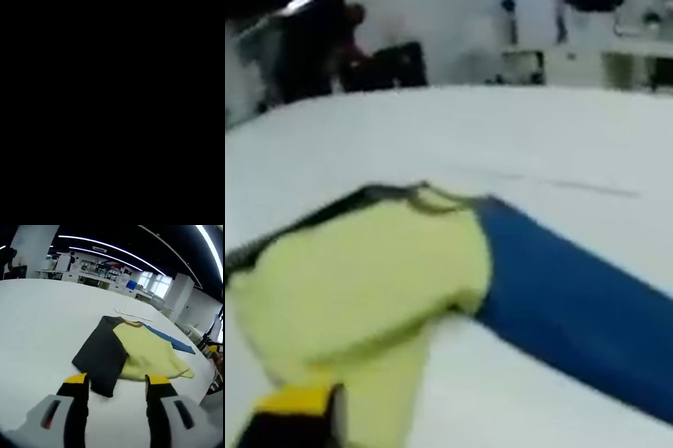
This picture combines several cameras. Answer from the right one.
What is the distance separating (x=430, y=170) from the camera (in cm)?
63.4

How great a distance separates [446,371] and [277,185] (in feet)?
2.044

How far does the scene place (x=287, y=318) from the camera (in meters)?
0.354

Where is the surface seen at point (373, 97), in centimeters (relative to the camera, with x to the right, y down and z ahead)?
(-33.1, -50.2, 146.1)

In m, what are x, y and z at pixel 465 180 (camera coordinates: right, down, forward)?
(0.026, -0.067, 0.577)

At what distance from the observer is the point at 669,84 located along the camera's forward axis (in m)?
2.740

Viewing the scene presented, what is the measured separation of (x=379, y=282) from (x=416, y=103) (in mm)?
927

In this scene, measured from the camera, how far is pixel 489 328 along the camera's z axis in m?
0.308

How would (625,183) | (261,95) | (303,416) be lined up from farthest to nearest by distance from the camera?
(261,95), (625,183), (303,416)

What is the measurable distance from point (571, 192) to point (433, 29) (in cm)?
276.0

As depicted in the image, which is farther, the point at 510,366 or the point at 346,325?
the point at 346,325

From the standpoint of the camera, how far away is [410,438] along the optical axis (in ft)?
0.758

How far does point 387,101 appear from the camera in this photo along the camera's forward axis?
131.8cm

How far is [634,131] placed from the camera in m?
0.658

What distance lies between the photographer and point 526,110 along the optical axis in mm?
891

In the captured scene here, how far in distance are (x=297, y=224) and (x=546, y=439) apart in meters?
0.455

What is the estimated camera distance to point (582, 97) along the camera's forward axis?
0.949 metres

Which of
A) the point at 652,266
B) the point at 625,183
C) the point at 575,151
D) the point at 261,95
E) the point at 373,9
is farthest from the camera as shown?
the point at 261,95

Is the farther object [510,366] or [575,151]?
[575,151]

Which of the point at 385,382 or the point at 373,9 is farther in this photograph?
the point at 373,9

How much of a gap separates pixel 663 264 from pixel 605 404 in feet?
0.561

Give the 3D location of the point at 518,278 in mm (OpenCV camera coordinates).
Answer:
(64, 52, 346)

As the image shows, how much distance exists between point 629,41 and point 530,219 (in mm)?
2304
